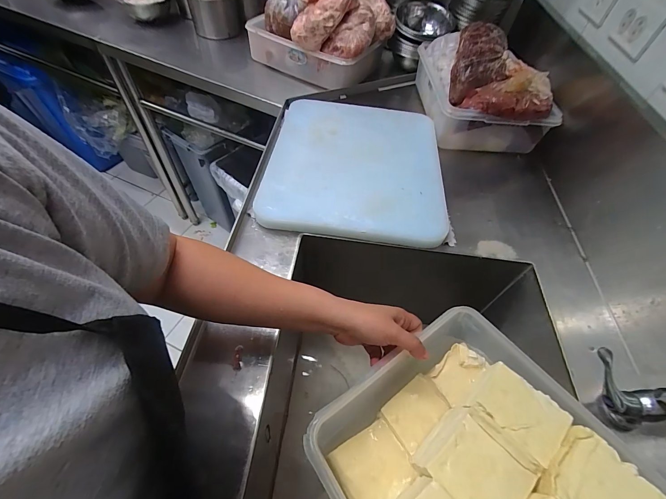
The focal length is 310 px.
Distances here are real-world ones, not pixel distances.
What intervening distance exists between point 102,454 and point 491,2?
1.208m

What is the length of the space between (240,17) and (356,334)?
108.9cm

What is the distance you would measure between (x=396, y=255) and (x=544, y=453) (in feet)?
1.188

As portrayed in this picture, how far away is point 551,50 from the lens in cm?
84.3

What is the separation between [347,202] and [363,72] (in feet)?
1.694

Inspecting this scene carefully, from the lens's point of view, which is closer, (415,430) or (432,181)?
(415,430)

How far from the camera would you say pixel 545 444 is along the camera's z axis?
30.0 cm

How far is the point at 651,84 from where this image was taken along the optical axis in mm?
491

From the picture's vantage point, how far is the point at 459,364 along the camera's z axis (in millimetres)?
387

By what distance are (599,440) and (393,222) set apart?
1.179 ft

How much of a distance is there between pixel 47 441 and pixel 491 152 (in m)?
0.826

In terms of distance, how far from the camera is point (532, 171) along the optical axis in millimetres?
689

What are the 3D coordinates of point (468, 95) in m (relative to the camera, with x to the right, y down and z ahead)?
(0.292, -0.331, 0.637)

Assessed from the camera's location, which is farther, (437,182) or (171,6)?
(171,6)

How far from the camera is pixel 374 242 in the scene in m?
0.529

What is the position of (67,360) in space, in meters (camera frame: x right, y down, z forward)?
(-0.138, 0.058, 0.166)

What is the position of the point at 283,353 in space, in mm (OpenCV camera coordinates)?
(-105, 224, 671)

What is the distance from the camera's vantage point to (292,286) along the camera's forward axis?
34.4cm

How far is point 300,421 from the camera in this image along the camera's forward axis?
636mm

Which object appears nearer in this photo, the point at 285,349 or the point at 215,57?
the point at 285,349

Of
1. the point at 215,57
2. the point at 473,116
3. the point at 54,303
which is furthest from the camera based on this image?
the point at 215,57

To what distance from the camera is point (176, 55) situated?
3.412 ft

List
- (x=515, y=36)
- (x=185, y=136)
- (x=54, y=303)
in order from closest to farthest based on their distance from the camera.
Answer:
(x=54, y=303)
(x=515, y=36)
(x=185, y=136)
